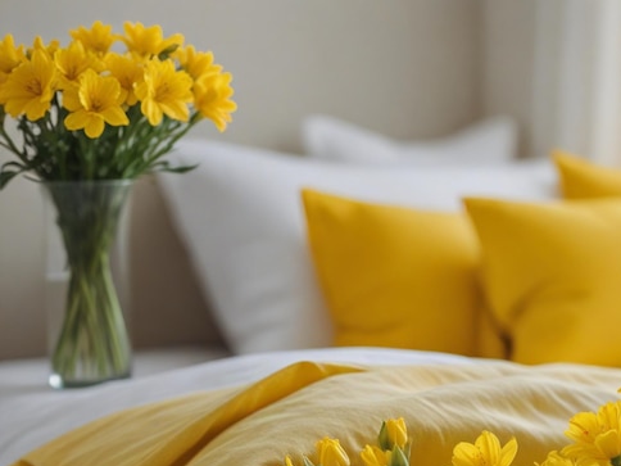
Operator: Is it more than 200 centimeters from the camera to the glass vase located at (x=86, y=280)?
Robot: yep
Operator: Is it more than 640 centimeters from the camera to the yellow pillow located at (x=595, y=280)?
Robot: nope
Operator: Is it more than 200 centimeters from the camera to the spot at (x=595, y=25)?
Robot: yep
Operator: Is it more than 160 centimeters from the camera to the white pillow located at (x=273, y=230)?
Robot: yep
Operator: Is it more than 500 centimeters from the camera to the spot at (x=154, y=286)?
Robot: nope
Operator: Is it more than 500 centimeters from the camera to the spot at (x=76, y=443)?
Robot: nope
